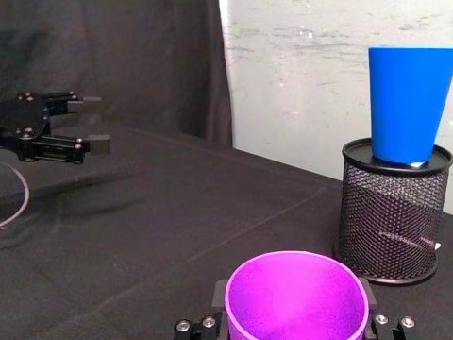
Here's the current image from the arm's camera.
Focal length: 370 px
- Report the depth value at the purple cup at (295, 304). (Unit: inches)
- 6.6 in
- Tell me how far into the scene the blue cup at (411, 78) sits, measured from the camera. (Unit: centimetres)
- 25.1 cm
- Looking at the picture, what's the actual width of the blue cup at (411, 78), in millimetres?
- 50 mm
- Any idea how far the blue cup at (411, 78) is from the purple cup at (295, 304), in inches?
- 6.7 in
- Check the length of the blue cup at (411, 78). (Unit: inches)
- 3.2 in
